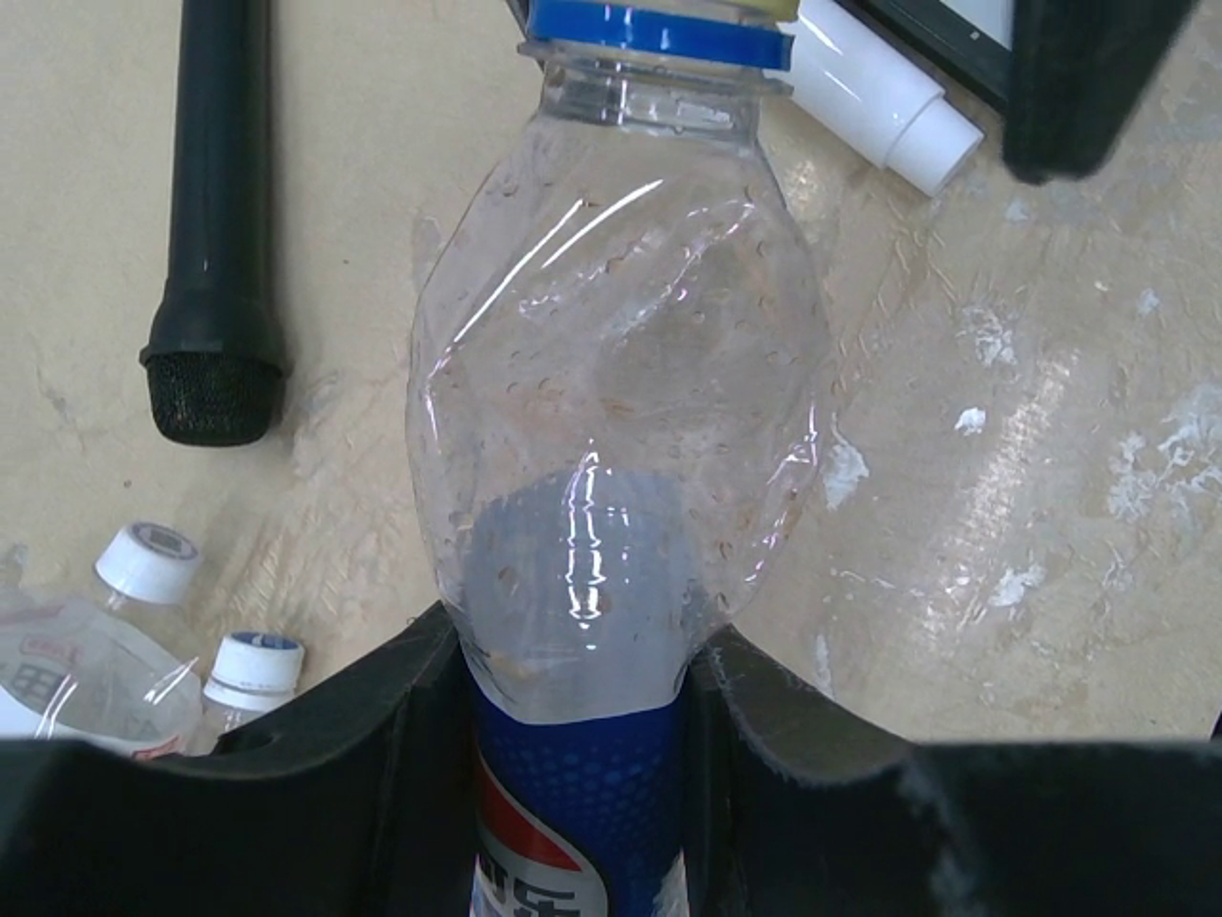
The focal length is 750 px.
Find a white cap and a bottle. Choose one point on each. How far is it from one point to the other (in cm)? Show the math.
White cap: at (149, 562), depth ≈ 26.2 cm
Bottle: at (617, 335), depth ≈ 8.3 cm
Gap in the image plane ≈ 17.5 cm
Depth gap = 26.2 - 8.3 = 17.9 cm
Straight-line distance = sqrt(gap in the image plane^2 + depth gap^2) = sqrt(17.5^2 + 17.9^2) = 25.0 cm
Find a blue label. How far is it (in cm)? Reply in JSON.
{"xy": [579, 797], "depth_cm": 9.7}
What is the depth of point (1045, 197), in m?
0.262
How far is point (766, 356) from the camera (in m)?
0.091
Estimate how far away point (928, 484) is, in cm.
26.1
